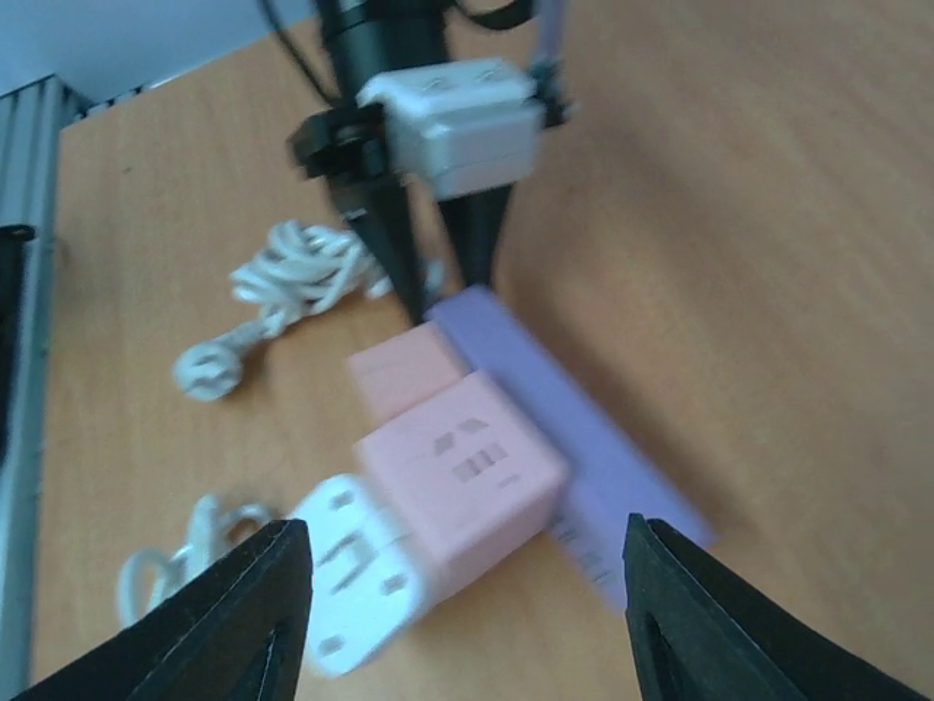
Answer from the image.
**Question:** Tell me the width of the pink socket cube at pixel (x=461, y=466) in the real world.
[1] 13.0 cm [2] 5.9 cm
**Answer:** [2]

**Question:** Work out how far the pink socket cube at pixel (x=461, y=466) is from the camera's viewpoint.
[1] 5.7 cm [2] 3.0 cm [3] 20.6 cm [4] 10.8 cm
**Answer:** [3]

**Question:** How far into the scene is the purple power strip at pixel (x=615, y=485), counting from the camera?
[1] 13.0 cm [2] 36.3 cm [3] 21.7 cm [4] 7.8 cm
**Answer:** [3]

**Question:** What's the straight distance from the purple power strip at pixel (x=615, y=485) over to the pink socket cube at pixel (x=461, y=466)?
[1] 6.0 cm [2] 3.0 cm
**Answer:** [1]

